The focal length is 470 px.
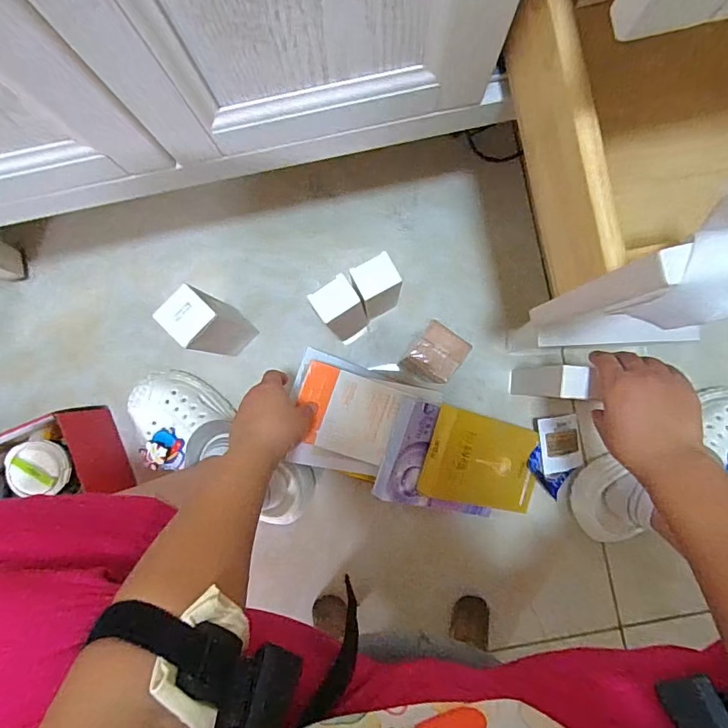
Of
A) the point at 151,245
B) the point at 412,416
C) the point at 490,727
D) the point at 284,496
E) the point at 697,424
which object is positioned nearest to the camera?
the point at 490,727

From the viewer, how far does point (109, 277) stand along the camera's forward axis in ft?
2.193

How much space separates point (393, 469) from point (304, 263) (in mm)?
304

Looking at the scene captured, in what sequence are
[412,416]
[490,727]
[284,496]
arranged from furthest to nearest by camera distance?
[284,496]
[412,416]
[490,727]

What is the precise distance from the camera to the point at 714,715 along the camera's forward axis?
256 mm

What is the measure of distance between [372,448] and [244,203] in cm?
40.3

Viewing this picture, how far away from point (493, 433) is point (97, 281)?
22.98 inches

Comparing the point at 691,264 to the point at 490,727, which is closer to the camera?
the point at 691,264

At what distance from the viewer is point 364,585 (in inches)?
24.77

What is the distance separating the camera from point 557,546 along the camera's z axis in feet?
2.099

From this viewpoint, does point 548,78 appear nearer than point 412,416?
Yes

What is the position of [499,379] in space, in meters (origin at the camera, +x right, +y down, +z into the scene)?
(0.184, 0.021, 0.635)

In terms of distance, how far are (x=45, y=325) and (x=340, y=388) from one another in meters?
0.453

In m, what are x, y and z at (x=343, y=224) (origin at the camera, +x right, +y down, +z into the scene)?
(-0.028, -0.190, 0.638)

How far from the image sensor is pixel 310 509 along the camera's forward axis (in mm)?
626

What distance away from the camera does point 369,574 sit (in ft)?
2.065

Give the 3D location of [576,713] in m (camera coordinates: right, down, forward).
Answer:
(0.158, 0.260, 0.347)

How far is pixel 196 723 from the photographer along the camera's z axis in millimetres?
239

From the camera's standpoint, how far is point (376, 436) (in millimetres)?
548

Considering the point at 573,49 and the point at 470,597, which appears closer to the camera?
the point at 573,49

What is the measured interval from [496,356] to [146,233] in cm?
52.2

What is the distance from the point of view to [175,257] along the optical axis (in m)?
0.659

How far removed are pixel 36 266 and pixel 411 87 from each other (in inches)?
22.88
